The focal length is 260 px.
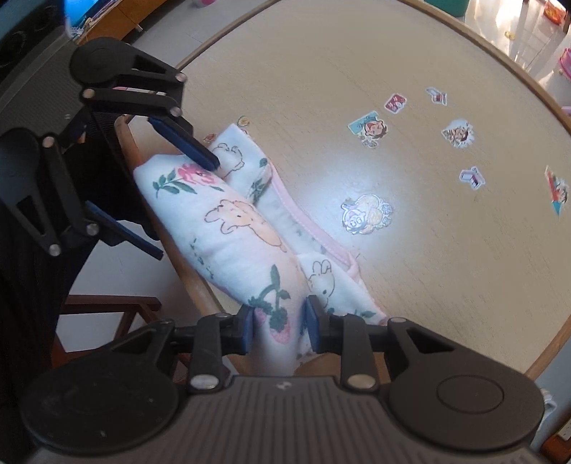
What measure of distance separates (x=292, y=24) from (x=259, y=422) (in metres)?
0.346

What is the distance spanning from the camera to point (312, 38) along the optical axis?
23.1 cm

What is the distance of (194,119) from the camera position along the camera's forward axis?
0.814 feet

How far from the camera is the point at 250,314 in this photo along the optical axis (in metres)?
0.119

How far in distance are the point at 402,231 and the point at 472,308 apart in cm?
7.7

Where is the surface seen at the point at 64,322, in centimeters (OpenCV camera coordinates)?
(-114.1, 45.9, 97.2)

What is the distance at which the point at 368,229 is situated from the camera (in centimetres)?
17.8

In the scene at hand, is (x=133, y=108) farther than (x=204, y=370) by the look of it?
Yes

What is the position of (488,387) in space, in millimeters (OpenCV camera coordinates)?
(49, 37, 42)

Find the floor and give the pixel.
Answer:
(508, 24)

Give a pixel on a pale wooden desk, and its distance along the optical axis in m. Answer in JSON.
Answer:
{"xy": [411, 250], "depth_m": 0.168}

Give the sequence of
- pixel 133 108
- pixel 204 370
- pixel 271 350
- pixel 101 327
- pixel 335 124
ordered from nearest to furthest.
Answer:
pixel 204 370 → pixel 271 350 → pixel 133 108 → pixel 335 124 → pixel 101 327

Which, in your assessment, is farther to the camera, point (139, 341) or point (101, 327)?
point (101, 327)

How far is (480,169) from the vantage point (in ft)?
0.532

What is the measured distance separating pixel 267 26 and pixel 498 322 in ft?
1.234

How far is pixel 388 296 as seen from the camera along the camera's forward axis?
0.167 meters

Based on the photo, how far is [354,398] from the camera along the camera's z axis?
49 mm

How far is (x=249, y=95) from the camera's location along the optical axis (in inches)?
9.21
